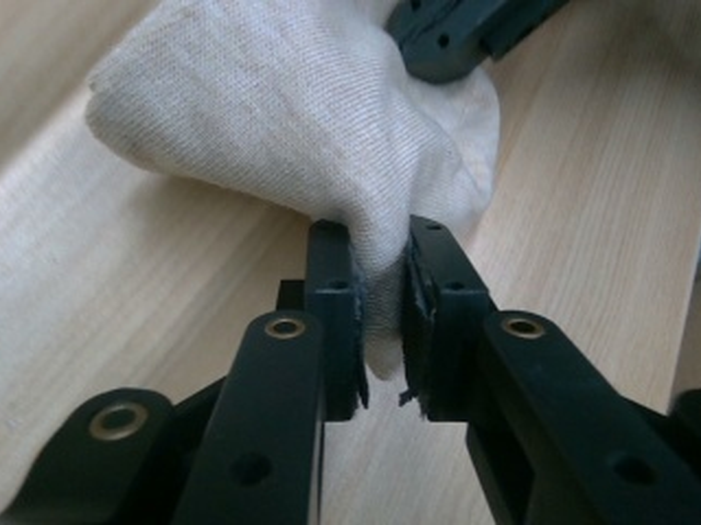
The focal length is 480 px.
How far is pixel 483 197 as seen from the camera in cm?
11.6

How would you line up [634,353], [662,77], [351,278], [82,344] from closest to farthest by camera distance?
[351,278]
[82,344]
[634,353]
[662,77]

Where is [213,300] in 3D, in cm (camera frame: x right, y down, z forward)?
(-3.1, 0.9, 10.8)

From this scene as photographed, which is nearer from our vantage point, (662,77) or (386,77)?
(386,77)

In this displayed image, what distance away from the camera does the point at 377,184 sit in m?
0.09

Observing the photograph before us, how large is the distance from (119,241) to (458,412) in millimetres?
79

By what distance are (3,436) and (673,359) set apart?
0.18 m

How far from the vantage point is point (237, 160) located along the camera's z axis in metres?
0.09

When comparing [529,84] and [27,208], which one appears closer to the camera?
[27,208]

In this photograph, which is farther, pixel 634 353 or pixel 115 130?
pixel 634 353

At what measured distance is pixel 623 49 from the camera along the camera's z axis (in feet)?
0.61

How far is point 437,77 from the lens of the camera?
4.78 inches

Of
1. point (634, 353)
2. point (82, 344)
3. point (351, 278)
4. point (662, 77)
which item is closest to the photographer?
point (351, 278)

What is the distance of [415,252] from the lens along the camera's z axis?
89mm

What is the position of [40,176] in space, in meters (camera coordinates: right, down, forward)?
(-0.068, -0.019, 0.102)

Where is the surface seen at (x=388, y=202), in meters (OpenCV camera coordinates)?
(0.007, -0.011, 0.087)

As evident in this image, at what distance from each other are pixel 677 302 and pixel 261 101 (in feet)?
0.51

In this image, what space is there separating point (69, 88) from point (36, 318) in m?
0.05

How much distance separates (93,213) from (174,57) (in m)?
0.04

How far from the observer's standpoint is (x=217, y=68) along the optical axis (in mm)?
80

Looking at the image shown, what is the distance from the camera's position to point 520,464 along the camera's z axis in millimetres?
69

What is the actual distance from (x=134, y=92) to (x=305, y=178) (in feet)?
0.12

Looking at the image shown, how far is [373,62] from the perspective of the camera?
8.8cm
